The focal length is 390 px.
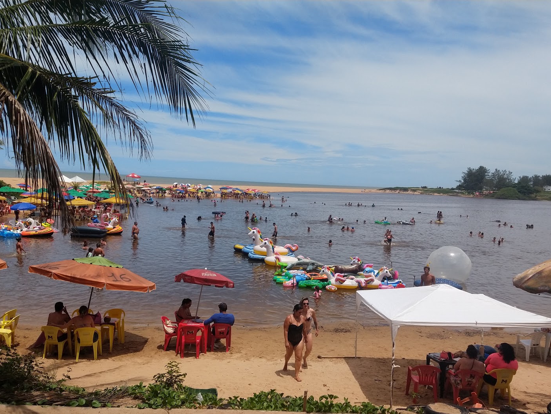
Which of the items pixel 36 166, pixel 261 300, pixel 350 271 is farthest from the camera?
pixel 350 271

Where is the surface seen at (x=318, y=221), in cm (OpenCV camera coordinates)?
(473, 161, 4253)

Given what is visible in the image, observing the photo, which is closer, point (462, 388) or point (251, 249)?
point (462, 388)

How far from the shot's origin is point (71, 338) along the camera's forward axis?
26.7 ft

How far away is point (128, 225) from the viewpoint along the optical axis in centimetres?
3311

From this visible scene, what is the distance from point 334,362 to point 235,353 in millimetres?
2188

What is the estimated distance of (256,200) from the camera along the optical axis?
72254 millimetres

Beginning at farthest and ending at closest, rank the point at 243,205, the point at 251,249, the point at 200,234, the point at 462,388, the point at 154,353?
the point at 243,205 > the point at 200,234 > the point at 251,249 > the point at 154,353 > the point at 462,388

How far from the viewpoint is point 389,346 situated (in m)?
9.97

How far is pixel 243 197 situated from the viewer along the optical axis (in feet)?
245

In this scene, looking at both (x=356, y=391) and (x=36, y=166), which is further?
(x=356, y=391)

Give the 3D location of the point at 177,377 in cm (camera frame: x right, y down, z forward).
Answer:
(-153, 267, 613)

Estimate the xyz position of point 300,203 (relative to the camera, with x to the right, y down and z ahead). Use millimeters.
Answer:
(4635, -690, 73620)

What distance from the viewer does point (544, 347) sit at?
365 inches

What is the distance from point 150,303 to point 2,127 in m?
9.29

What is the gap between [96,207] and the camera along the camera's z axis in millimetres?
39206

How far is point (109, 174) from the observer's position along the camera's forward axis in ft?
15.5

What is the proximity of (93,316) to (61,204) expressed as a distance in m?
4.60

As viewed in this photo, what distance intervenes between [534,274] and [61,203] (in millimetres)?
5776

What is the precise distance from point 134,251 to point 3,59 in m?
18.4

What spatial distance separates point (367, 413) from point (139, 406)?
9.96ft

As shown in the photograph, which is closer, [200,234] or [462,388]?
[462,388]

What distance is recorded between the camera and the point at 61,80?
16.0ft
